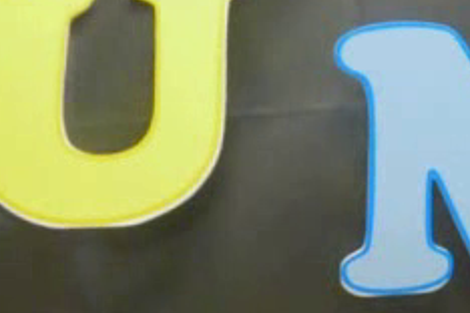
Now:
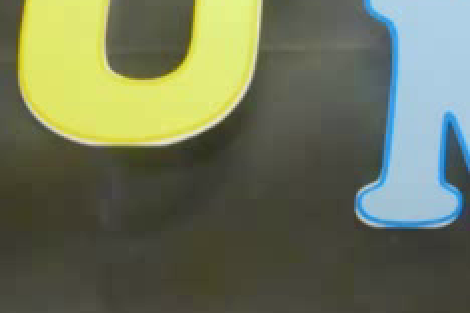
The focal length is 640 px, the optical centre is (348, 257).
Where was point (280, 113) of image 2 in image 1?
[254, 182]
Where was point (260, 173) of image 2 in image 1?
[237, 247]
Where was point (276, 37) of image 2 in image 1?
[244, 99]
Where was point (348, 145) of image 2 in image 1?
[329, 211]
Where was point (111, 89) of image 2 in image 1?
[72, 165]
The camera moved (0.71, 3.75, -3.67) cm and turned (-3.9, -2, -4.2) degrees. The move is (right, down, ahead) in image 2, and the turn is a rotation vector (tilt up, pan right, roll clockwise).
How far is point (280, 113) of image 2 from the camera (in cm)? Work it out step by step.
Same point in image 1: (254, 182)
Lens distortion: too large to triangulate
Depth by eye ≈ 63.7 cm
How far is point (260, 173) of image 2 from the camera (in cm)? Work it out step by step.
Same point in image 1: (237, 247)
Lens distortion: too large to triangulate
Depth by eye ≈ 64.9 cm
